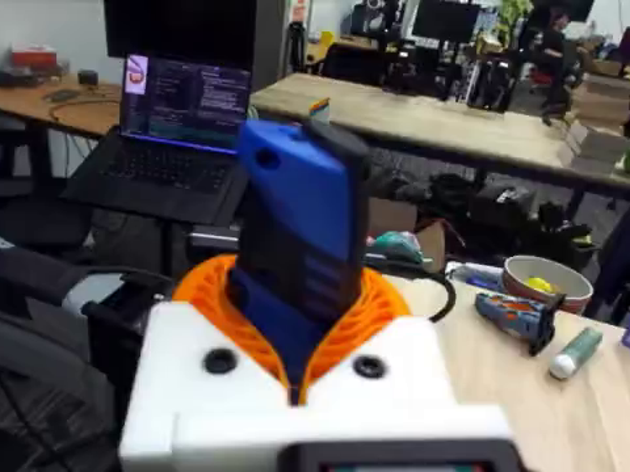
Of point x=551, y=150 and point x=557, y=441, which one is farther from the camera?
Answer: Point x=551, y=150
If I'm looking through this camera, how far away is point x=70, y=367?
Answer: 0.40 m
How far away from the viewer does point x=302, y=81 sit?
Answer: 2.67 m
